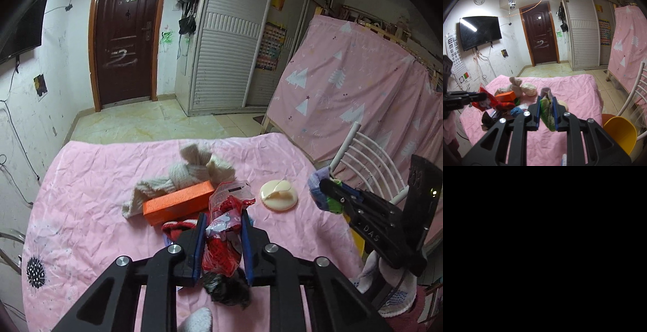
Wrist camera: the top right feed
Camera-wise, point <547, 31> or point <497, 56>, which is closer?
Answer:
point <497, 56>
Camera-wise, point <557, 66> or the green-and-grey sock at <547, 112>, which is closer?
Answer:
the green-and-grey sock at <547, 112>
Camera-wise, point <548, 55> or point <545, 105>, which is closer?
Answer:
point <545, 105>
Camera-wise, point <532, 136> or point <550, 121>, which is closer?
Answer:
point <550, 121>
